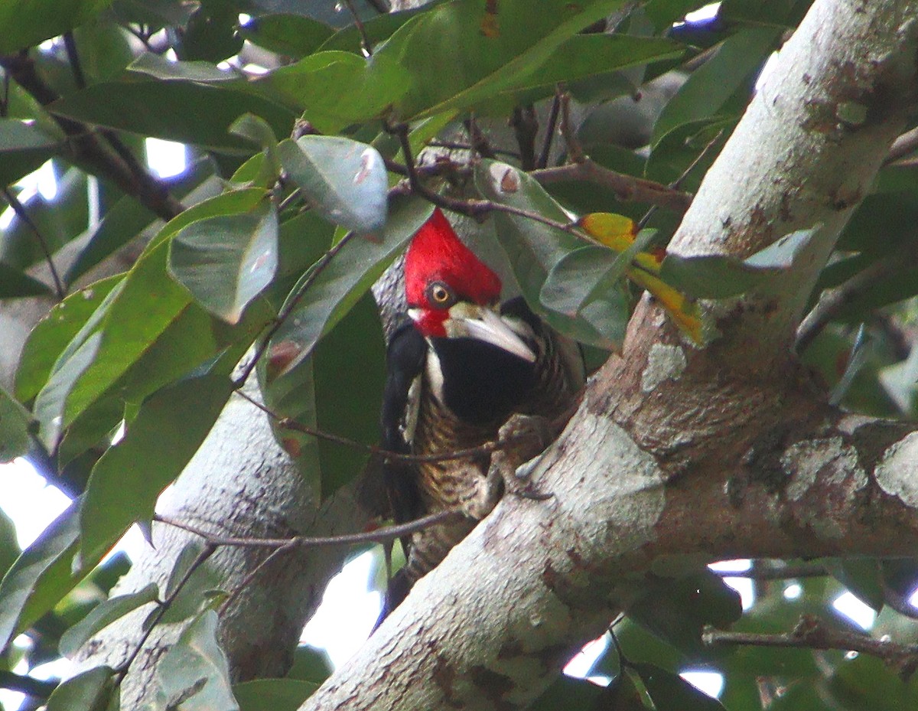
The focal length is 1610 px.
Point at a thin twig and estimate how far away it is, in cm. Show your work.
Location: (318, 542)
Opposite edges: (156, 520), (464, 514)
Size in the image = √((464 - 156)² + (520 - 514)²) = 308 px
True size ≈ 16.4 cm
Depth = focal length · true size / size in the image = 1610 · 16.4 / 308 = 85.7 cm
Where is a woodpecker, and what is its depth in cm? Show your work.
Location: (459, 389)
Opposite edges: (390, 609), (481, 262)
Size in the image = √((481 - 390)² + (609 - 262)²) = 359 px
True size ≈ 24.4 cm
Depth = focal length · true size / size in the image = 1610 · 24.4 / 359 = 109.4 cm
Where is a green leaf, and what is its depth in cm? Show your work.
Location: (174, 110)
Opposite edges: (50, 105), (293, 119)
Size in the image = √((293 - 50)² + (119 - 105)²) = 243 px
True size ≈ 13.2 cm
Depth = focal length · true size / size in the image = 1610 · 13.2 / 243 = 87.5 cm
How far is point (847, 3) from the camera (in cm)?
70.8
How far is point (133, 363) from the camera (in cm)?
71.5
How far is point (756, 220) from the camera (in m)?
0.732
